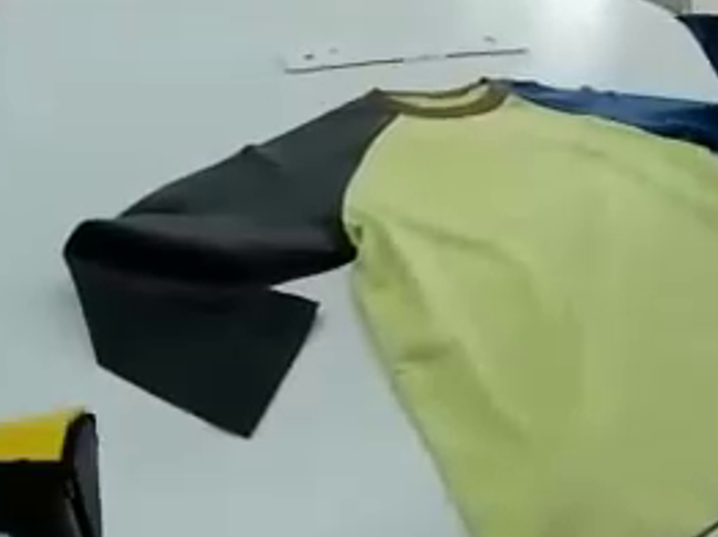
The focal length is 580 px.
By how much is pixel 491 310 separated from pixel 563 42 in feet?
1.70

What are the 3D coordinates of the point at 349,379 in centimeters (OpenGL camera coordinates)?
(-0.5, -5.4, -27.6)

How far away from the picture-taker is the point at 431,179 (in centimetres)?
39.8

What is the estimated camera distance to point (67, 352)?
278mm

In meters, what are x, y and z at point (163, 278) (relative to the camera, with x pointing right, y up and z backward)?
(-0.109, -0.008, -0.311)

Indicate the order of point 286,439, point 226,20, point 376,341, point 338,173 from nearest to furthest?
point 286,439 → point 376,341 → point 338,173 → point 226,20

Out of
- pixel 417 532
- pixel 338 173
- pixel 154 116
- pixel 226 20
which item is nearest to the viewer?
pixel 417 532

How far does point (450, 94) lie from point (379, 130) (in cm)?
10.3

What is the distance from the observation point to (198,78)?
21.30 inches

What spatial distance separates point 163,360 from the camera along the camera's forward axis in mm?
276

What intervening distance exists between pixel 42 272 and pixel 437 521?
0.27 metres

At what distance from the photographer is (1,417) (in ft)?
0.80

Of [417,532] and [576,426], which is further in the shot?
[576,426]

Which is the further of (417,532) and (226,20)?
(226,20)

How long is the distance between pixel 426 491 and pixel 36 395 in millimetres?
192

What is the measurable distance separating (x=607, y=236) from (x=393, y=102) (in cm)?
22.7

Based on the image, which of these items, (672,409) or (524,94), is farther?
(524,94)

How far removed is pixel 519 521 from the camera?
21.6 cm

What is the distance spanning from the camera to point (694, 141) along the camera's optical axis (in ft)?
1.53

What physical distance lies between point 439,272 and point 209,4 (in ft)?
2.06

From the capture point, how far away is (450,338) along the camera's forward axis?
0.29 m

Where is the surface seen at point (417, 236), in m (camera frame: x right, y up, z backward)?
(0.035, 0.019, -0.346)

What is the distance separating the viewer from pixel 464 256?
337 mm
